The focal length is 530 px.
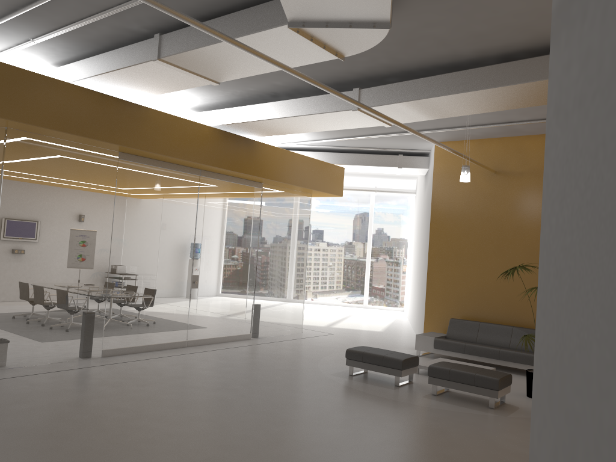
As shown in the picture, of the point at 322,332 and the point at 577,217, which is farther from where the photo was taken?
the point at 322,332

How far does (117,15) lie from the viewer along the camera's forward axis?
6.30 metres

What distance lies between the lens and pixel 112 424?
5.40m

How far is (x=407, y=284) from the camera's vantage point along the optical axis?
18512 mm

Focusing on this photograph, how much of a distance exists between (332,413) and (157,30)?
5145mm

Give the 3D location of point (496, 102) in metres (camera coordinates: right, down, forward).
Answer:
(2.53, -1.72, 7.14)

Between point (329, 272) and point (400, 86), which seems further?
point (329, 272)

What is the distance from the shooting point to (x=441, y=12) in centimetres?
565

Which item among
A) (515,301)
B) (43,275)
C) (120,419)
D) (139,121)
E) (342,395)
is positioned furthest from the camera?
(515,301)

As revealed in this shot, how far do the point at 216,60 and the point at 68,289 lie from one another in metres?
4.13

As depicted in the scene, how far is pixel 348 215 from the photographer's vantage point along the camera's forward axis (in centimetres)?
2000

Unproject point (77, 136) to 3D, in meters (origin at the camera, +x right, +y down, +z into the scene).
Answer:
(-3.27, -1.33, 7.56)

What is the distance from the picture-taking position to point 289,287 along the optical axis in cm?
1207

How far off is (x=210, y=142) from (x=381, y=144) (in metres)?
4.52

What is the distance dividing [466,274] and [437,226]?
1.21m

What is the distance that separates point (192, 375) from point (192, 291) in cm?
241

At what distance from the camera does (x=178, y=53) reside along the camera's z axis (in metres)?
6.30

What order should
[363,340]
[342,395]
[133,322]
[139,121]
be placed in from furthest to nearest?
[363,340] → [133,322] → [139,121] → [342,395]

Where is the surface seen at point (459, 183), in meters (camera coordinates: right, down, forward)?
(3.21, -1.02, 11.33)

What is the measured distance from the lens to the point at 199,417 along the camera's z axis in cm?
582

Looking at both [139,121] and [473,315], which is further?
[473,315]

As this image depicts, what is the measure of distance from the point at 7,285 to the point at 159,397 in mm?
2750

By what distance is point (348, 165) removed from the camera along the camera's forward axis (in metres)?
13.2
